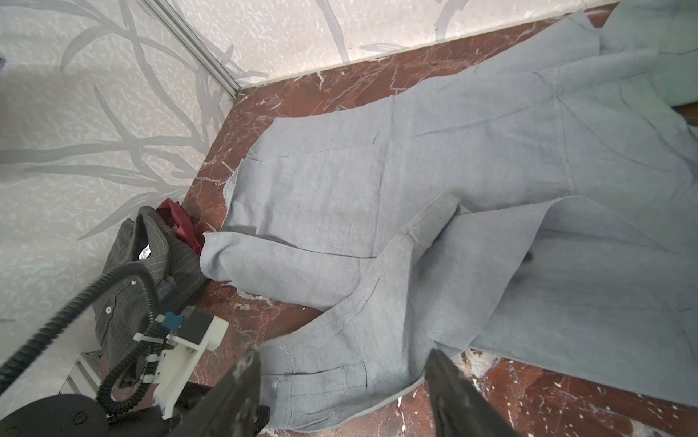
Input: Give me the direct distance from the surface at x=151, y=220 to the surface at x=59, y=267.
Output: Best guess: 22.4 cm.
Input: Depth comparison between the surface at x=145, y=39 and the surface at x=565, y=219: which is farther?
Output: The surface at x=145, y=39 is deeper.
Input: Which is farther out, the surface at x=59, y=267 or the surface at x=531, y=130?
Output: The surface at x=59, y=267 is further away.
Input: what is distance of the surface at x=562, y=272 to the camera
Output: About 23.7 cm from the camera.
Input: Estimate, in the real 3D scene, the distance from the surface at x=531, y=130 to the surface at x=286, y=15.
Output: 50.8 cm
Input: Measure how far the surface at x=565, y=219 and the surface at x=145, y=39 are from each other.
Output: That's roughly 85.1 cm.
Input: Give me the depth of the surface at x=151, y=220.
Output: The surface at x=151, y=220 sits about 48.2 cm away.
